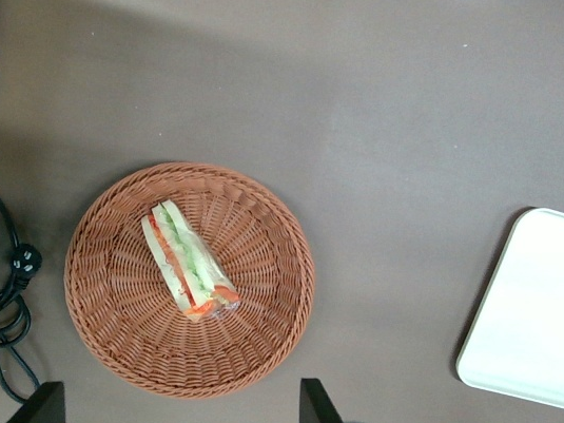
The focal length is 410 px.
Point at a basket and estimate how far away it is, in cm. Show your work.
Location: (112, 312)
Edge pixels: (66, 263), (312, 298)
Size in the image = sqrt((312 - 66)**2 + (298 - 263)**2) = 248 px
Physical size ~ 29.5 cm
Distance from the camera = focal length * physical size / size in the image = 410 * 29.5 / 248 = 48.8 cm
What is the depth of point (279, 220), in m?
0.48
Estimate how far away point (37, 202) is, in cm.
51.3
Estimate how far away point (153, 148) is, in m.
0.51
